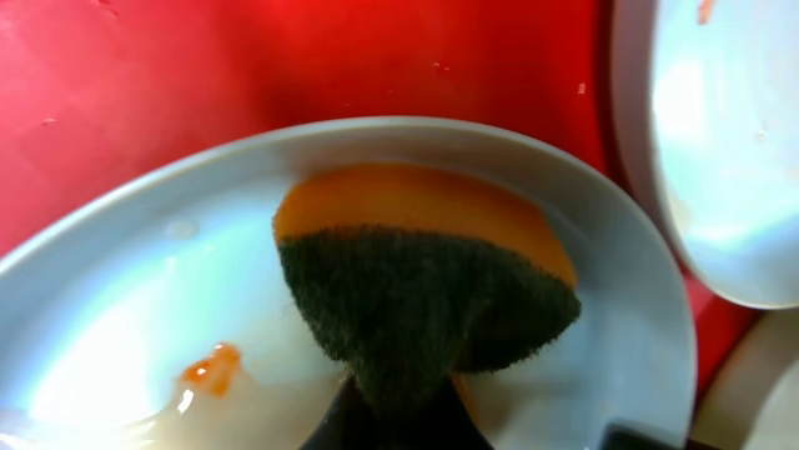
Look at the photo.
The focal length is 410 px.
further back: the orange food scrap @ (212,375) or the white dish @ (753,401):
The white dish
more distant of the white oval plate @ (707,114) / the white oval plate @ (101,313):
The white oval plate @ (707,114)
